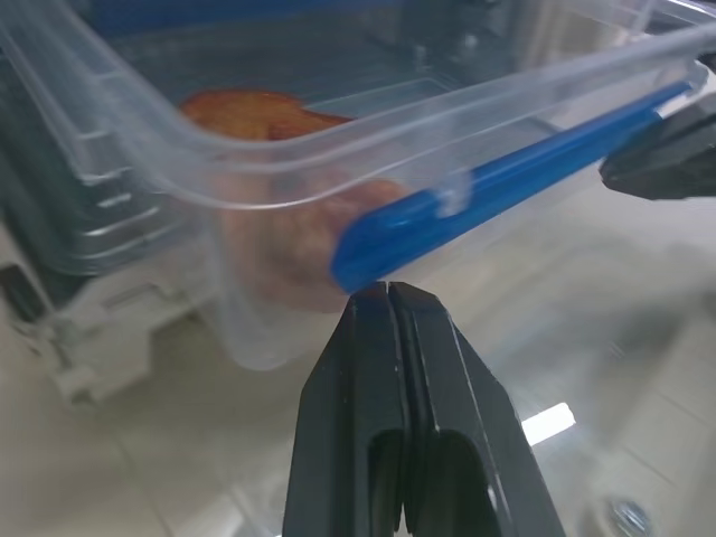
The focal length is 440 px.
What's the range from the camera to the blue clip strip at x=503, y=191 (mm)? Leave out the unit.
110
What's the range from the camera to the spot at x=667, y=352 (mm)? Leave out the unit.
191
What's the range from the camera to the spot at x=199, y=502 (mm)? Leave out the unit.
129
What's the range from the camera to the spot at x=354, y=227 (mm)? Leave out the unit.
88
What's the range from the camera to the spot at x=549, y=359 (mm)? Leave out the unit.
186
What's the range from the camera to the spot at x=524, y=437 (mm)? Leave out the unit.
61
